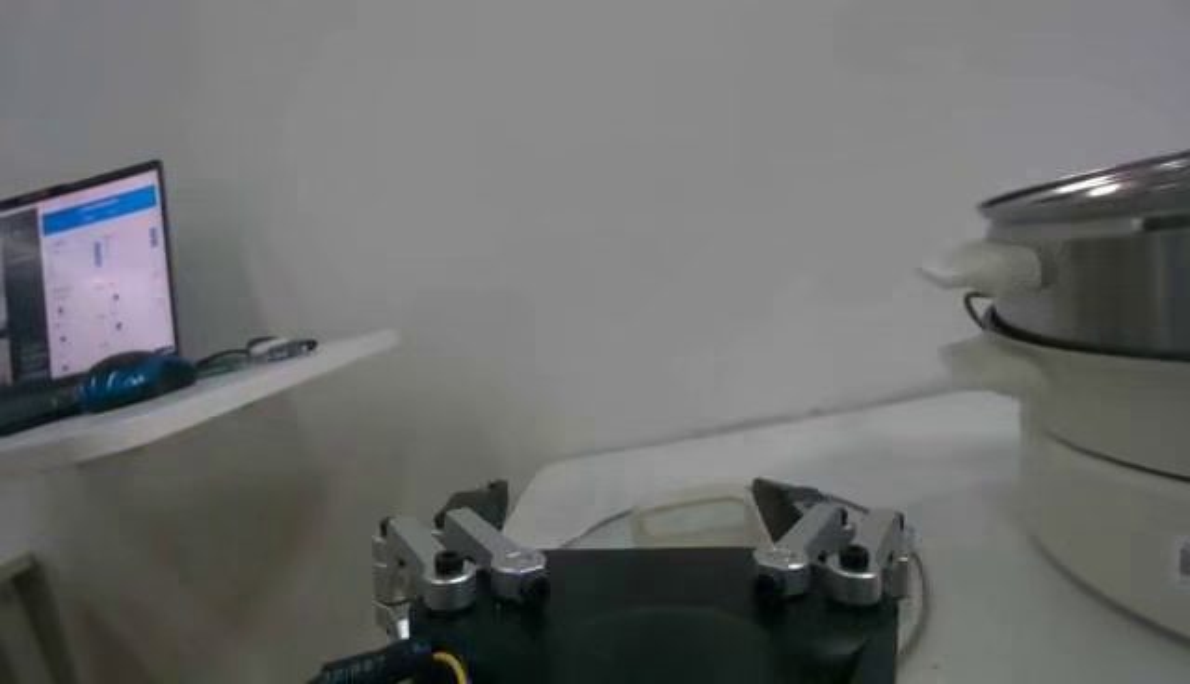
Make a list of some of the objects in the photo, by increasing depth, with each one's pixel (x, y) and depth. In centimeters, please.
- white electric steamer pot: [1084, 277], 27.7 cm
- blue black computer mouse: [121, 380], 44.9 cm
- laptop: [86, 274], 72.6 cm

